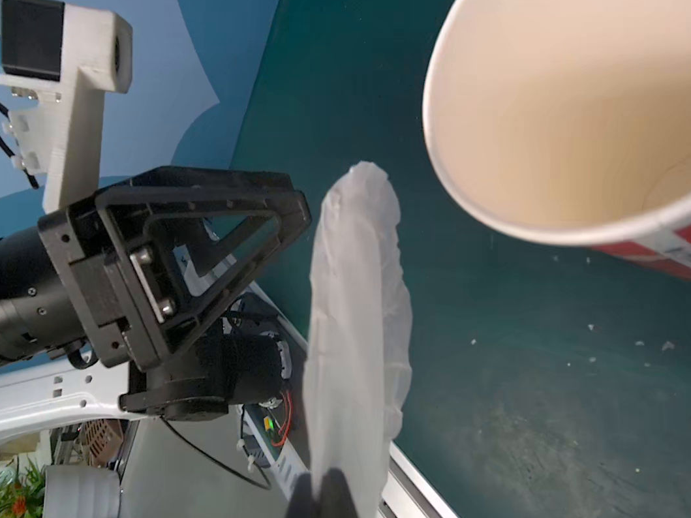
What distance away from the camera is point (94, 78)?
7.23 inches

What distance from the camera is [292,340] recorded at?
1.468 ft

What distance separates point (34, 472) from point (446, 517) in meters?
0.741

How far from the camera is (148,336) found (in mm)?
167

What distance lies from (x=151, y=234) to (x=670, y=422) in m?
0.254

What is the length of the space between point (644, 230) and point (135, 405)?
0.351m

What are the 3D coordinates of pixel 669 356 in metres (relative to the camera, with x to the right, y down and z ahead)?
(0.159, 0.045, 0.231)

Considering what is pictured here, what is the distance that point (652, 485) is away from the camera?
0.748 ft

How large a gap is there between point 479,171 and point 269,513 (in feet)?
1.402

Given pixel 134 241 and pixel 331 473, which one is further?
pixel 134 241

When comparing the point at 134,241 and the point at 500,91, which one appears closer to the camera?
the point at 500,91

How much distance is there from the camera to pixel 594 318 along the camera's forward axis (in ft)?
0.844

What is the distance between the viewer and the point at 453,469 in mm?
303

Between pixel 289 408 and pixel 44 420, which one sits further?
pixel 289 408

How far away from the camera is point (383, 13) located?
0.423 m

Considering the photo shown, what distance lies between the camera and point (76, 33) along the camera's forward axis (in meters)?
0.177

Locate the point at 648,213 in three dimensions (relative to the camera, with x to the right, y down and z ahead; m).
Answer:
(0.057, -0.008, 0.089)
